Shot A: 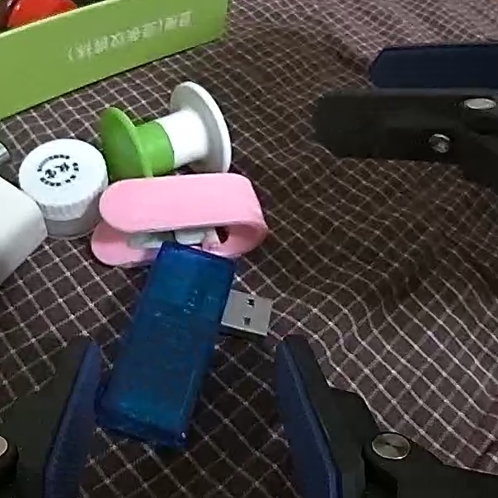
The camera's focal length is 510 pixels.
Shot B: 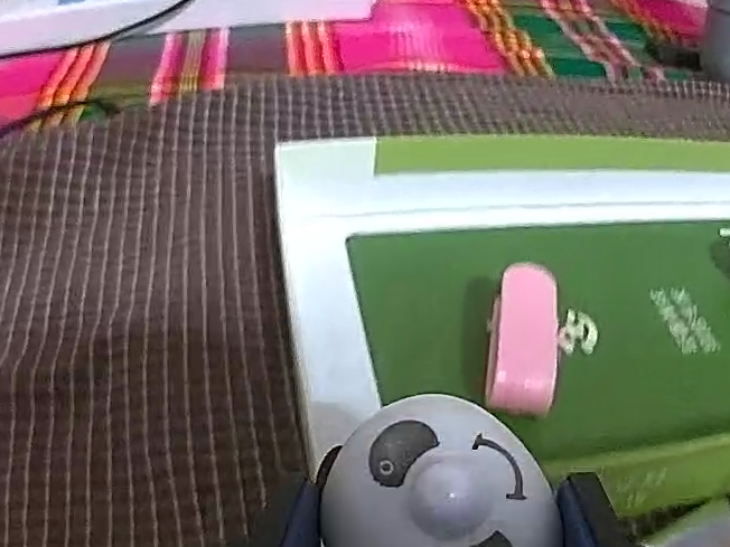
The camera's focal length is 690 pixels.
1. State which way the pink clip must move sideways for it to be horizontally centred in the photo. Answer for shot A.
Right
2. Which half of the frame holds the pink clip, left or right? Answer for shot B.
Right
